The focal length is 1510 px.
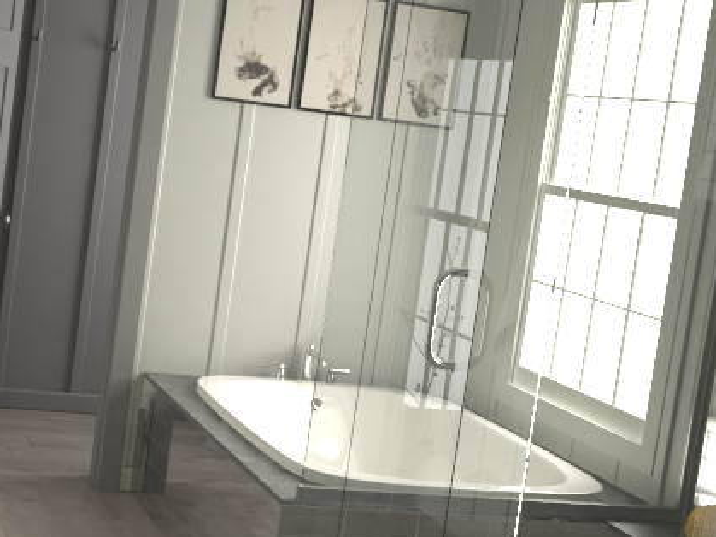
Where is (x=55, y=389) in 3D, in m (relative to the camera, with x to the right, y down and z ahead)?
(-1.40, 0.56, 6.88)

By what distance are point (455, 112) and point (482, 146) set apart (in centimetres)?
18

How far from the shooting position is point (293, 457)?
14.7ft

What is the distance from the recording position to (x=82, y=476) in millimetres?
5812

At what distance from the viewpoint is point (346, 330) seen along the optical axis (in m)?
3.93

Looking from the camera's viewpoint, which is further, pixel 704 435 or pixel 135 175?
pixel 135 175

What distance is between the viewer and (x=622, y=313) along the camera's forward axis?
3.01m

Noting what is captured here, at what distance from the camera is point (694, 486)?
123 inches

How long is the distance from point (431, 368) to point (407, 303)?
215mm

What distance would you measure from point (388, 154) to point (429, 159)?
25 centimetres

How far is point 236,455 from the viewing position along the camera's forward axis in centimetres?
454

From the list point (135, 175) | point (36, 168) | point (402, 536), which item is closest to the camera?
point (402, 536)

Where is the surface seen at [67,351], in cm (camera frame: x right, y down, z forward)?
(-134, 38, 688)

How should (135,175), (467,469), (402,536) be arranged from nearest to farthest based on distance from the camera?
(467,469)
(402,536)
(135,175)

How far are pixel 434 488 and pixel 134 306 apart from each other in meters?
2.48

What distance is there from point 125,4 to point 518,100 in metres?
3.93

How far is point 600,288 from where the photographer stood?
2.98 meters

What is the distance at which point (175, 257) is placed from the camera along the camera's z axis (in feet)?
18.5

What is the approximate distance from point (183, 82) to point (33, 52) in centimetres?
135

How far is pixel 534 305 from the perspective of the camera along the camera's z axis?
3015mm

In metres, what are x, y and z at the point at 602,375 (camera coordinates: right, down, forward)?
(0.47, 0.21, 3.02)

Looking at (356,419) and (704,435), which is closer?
(704,435)

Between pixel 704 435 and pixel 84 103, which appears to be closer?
pixel 704 435
